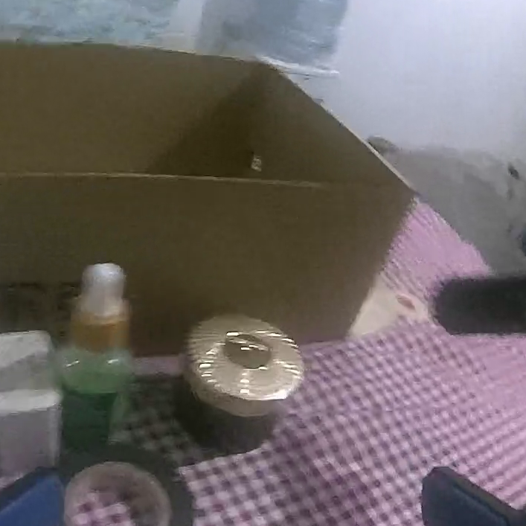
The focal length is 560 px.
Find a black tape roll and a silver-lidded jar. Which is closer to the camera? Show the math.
Black tape roll: at (111, 467), depth ~ 22.7 cm
Silver-lidded jar: at (243, 370), depth ~ 25.2 cm
Comparison: 22.7 < 25.2
Closer: black tape roll
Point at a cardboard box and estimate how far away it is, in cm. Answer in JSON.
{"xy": [152, 178], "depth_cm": 21.2}
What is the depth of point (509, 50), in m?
2.022
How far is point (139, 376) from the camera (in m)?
0.289
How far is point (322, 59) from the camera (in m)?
1.442
